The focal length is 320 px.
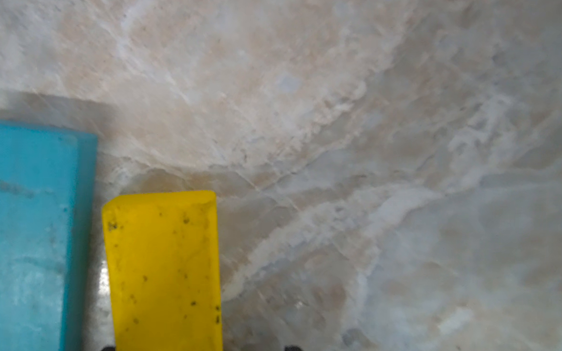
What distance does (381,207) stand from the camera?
0.10 metres

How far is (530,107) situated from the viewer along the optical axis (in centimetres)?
10.7

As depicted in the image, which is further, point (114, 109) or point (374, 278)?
point (374, 278)

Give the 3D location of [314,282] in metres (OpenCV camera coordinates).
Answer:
(0.009, 0.031, 0.103)

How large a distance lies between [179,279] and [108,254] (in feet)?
0.06

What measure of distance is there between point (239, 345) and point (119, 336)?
0.04 m

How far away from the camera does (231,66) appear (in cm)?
8.9

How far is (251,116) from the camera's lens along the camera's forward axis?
0.09 metres

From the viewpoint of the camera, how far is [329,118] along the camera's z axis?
0.10 metres

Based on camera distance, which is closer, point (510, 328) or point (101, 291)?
point (101, 291)

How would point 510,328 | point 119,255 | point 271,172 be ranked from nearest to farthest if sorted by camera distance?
point 119,255 < point 271,172 < point 510,328

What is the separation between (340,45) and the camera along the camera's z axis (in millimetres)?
94

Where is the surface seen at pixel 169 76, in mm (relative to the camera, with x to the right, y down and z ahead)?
(-32, -26, 86)

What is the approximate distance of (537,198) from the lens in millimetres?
112

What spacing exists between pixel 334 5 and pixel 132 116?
0.06 metres

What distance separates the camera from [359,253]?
4.10 inches

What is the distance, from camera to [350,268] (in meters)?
0.10

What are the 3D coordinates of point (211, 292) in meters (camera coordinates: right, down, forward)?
(-0.018, 0.028, 0.079)

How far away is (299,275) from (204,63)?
0.07 m

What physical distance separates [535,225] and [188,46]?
4.38 inches

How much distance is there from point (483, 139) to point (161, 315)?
0.10m

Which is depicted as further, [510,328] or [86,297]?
[510,328]

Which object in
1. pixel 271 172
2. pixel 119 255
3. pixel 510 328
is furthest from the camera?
pixel 510 328
